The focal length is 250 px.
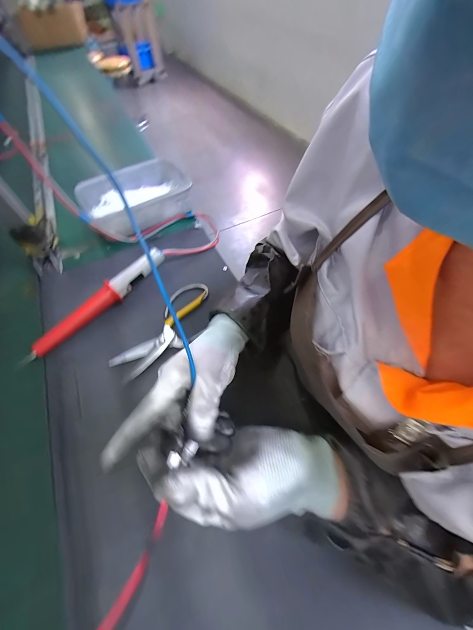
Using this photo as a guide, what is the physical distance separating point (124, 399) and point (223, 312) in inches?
7.26

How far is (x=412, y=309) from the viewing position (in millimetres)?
160

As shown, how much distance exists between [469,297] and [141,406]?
0.247 meters

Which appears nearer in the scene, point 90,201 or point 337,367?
point 337,367

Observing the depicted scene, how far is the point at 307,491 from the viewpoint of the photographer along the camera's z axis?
0.652 feet

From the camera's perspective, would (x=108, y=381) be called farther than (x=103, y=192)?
No

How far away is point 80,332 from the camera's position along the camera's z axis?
40.3 cm

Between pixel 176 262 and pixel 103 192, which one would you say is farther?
pixel 103 192

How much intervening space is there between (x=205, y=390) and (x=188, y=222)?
446mm

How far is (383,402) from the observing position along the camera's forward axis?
0.190 m

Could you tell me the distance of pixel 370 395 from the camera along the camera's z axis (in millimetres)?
194

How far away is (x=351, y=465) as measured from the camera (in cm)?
21.2

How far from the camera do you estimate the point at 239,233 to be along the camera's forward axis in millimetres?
1604

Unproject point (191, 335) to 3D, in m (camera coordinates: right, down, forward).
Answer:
(-0.073, 0.033, 0.401)

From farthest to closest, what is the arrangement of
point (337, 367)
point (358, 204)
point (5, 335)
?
point (5, 335) → point (337, 367) → point (358, 204)

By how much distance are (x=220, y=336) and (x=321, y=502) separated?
171 mm

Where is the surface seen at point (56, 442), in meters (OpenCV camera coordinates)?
(-0.216, 0.153, 0.298)

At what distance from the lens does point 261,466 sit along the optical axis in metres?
0.202

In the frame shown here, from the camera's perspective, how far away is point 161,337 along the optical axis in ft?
1.279

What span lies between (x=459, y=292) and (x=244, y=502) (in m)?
0.204

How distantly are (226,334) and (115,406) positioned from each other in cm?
18.7

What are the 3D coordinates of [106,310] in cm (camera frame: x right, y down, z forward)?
(-22.3, -0.7, 42.4)

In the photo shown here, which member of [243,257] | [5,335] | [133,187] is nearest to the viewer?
[5,335]
